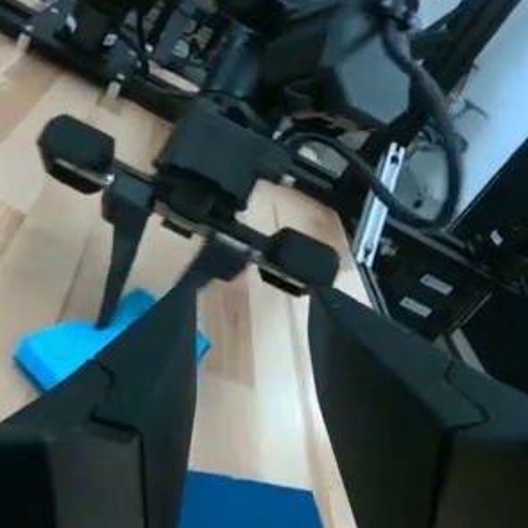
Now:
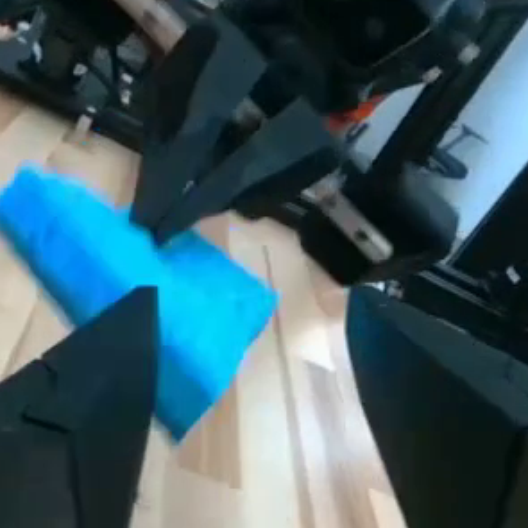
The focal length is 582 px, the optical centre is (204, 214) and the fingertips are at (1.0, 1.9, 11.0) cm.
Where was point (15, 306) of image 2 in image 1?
[71, 241]
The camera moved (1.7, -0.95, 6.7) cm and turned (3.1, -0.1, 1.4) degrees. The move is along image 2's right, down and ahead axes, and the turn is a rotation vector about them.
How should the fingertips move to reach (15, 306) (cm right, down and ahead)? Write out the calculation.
Match in image 1: (71, 241)
Lens distortion: small
Corrected for the turn = (71, 241) rotated by (-3.1, 0.1, -1.4) degrees = (73, 276)
Parallax in x = 73 - 15 = 58 px
Pixels from centre = 73 - 204 = -131 px
Depth = (focal length * move right - pixels from centre * move ahead) / parallax = (582 * 1.7 - (-131) * 6.7) / 58 = (989.4 - (-877.7)) / 58 = 1867.1 / 58 = 32.2 cm
Right of the camera = (x - centre x) * depth / focal length = (15 - 204) * 32.2 / 582 = -10.5 cm
Down from the camera = (y - centre y) * depth / focal length = (306 - 214) * 32.2 / 582 = 5.1 cm
From the fingertips = (right, down, depth) - fingertips = (-10.5, 5.1, 32.2) - (1.0, 1.9, 11.0) = (-11.5, 3.2, 21.2) cm
Between the fingers? no
